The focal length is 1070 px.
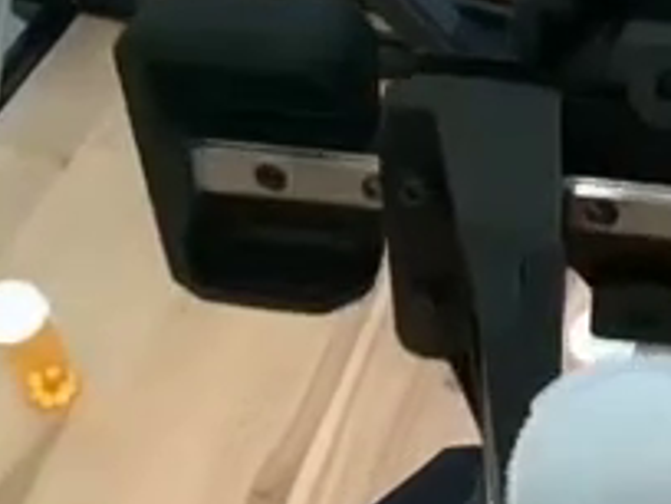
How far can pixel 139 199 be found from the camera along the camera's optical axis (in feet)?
1.843

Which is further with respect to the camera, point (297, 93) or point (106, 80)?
point (106, 80)

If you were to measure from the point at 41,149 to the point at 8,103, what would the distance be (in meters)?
0.041

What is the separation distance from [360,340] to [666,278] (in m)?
0.324

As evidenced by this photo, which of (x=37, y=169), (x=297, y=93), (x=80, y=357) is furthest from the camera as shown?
(x=37, y=169)

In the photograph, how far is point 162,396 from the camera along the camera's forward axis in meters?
0.486

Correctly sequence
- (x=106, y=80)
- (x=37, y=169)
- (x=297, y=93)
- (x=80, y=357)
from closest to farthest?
1. (x=297, y=93)
2. (x=80, y=357)
3. (x=37, y=169)
4. (x=106, y=80)

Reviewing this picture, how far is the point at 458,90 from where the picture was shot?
0.167m

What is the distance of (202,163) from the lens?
191 millimetres

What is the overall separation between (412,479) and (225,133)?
10.3 cm

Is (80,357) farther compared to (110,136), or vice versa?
(110,136)

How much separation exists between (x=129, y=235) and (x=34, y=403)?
9.9cm

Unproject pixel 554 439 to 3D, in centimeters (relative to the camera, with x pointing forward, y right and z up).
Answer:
(9.7, 2.0, -1.7)

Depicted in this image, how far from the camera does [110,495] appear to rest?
458mm

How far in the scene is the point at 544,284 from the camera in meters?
0.154

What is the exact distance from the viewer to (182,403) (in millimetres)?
483

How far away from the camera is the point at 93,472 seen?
0.465 metres

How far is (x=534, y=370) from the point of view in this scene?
0.152m

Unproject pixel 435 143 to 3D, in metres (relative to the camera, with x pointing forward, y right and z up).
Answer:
(0.166, 0.016, 0.017)

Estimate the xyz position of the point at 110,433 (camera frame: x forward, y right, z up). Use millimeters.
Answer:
(476, -91, -77)

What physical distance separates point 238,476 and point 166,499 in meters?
0.030

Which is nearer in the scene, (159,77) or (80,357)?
(159,77)

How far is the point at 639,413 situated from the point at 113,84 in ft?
1.811
